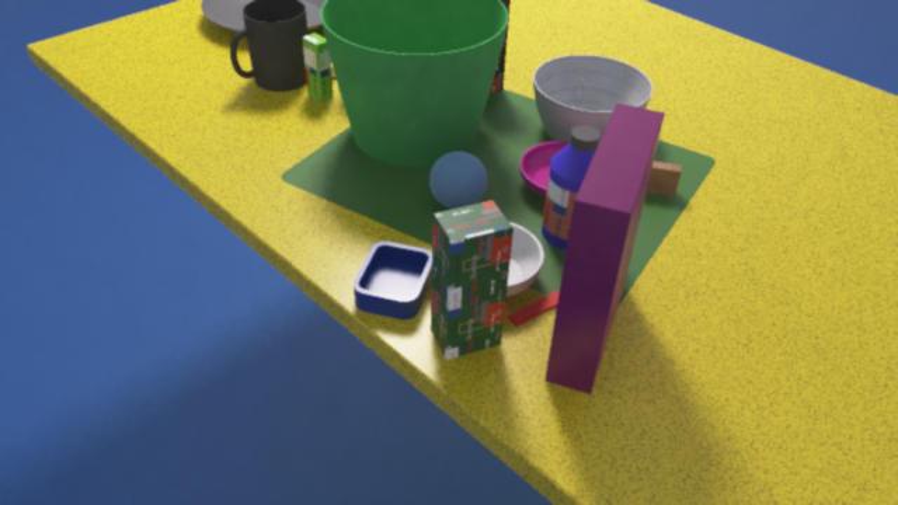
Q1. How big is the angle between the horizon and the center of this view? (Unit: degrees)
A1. 40

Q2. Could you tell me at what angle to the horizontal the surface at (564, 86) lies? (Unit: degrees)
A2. 70

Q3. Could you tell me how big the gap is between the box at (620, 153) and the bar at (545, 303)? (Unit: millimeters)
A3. 7

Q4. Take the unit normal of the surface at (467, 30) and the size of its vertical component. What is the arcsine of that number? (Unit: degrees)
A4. 10

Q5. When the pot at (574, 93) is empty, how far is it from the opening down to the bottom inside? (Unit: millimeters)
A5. 70

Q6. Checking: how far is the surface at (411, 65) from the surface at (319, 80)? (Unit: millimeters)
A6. 256

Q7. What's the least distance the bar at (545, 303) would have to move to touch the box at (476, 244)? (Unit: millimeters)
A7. 21

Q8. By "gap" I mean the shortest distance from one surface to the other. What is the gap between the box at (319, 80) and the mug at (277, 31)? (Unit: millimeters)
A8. 21

